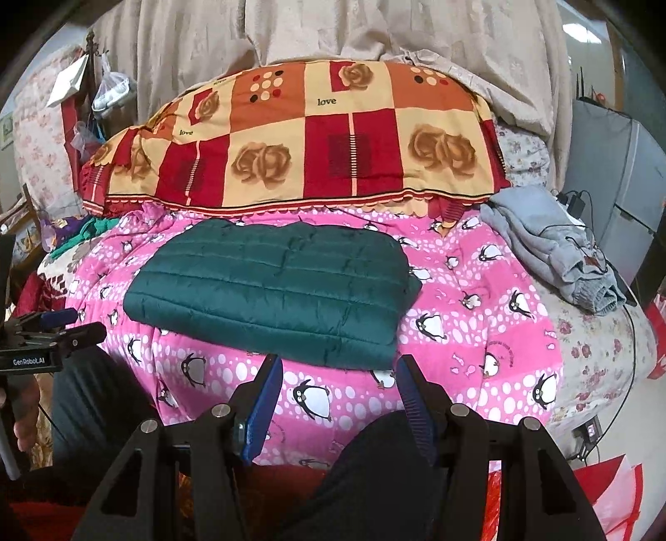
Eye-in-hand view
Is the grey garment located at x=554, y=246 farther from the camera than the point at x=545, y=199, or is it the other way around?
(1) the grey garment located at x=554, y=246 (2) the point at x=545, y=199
(2)
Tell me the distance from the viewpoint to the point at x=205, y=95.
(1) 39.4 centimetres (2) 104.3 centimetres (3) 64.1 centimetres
(3)
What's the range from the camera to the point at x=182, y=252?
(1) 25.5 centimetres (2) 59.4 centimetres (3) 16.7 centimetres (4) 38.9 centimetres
(4)
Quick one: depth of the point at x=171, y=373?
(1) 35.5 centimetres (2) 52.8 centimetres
(1)
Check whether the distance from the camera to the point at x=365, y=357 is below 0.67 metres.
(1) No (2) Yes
(2)
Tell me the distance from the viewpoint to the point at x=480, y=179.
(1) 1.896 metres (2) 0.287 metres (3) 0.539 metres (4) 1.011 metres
(3)
